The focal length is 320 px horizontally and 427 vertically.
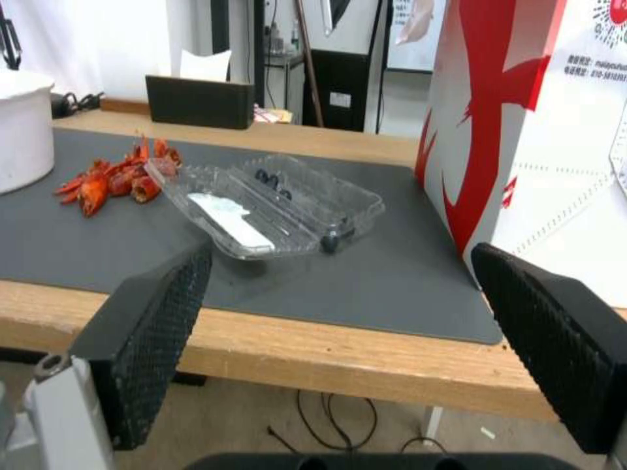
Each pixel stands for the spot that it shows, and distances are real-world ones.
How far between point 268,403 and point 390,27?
211.4 cm

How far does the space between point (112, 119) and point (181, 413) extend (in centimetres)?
75.5

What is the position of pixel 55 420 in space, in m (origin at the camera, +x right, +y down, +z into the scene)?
(-0.048, 0.026, 0.059)

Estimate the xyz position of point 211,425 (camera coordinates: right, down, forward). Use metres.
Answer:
(-0.349, 0.483, 1.067)

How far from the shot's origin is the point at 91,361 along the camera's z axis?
6.8 centimetres

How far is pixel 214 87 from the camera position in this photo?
0.71 metres

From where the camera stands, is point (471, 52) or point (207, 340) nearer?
point (207, 340)

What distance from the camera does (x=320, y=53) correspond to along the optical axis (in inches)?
105.48

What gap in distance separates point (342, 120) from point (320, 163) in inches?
94.24

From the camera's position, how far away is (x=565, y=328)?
7.6 cm

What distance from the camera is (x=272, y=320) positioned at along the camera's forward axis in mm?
248

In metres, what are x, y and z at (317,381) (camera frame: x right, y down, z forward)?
(0.002, 0.075, 0.217)

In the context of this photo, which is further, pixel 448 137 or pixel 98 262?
pixel 448 137

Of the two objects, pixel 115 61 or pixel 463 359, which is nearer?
pixel 463 359

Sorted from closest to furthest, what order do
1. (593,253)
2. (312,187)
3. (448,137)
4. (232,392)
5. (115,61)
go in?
(593,253), (448,137), (312,187), (115,61), (232,392)

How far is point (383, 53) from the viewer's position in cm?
244.4

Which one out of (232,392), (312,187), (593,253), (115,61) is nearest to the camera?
(593,253)

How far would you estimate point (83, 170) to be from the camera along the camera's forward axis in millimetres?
468

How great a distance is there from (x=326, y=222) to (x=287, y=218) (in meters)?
0.05

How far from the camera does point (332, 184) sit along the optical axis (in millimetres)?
426

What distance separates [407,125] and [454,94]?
2.59 m

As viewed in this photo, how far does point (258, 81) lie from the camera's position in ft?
4.61

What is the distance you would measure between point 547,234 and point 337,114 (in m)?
2.71
